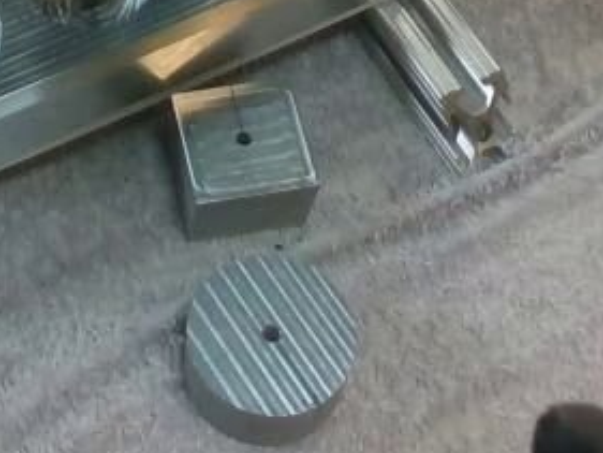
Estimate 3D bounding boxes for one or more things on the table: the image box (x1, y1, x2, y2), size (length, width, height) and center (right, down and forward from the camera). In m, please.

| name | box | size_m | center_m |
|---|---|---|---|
| metal cube | [172, 84, 320, 240] | [0.041, 0.041, 0.029] | [-0.021, -0.019, 0.420] |

